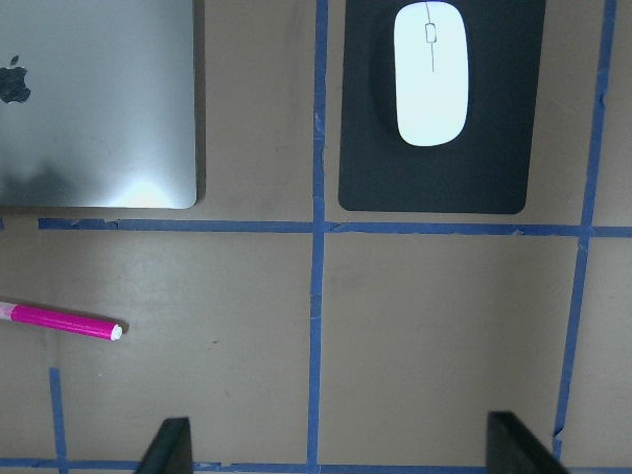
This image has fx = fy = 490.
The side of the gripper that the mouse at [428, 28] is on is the right.
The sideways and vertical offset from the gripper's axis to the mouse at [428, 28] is 8.9 centimetres right and 20.6 centimetres up.
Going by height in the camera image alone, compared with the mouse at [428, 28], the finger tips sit lower.
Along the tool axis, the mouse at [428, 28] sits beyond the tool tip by 24.5 centimetres.
